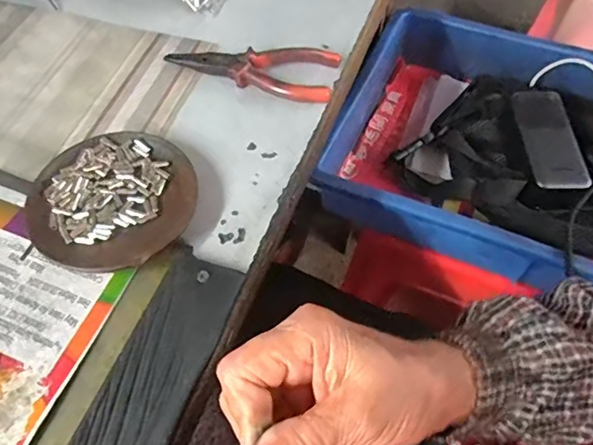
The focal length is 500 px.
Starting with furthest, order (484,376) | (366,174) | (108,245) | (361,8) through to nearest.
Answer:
1. (366,174)
2. (361,8)
3. (108,245)
4. (484,376)

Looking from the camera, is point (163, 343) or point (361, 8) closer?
point (163, 343)

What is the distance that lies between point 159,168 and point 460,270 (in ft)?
1.070

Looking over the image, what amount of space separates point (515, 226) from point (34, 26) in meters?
0.514

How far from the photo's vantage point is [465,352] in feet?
0.815

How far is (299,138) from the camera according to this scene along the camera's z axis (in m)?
0.387

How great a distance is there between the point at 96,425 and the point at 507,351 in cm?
21.9

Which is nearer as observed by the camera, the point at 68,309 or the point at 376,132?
the point at 68,309

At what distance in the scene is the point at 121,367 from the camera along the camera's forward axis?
0.925ft

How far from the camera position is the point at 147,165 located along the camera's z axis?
36.2 cm

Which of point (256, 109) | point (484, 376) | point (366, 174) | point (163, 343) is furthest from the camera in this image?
point (366, 174)

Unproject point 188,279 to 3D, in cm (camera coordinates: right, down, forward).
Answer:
(-6.8, 3.6, 31.2)

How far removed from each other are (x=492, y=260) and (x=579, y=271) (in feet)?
0.238

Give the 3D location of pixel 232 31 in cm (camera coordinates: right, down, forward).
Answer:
(-6.0, -17.9, 46.4)

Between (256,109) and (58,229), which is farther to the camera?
(256,109)

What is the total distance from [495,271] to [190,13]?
38.6cm

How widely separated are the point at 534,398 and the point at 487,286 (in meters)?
0.276

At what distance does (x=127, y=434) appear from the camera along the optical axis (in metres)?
0.263

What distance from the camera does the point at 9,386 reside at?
0.930ft

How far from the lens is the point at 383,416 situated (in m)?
0.210

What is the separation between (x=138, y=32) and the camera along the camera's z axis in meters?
0.464

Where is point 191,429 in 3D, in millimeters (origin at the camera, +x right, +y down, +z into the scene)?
(-59, 116, 276)

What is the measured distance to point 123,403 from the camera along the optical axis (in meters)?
0.272
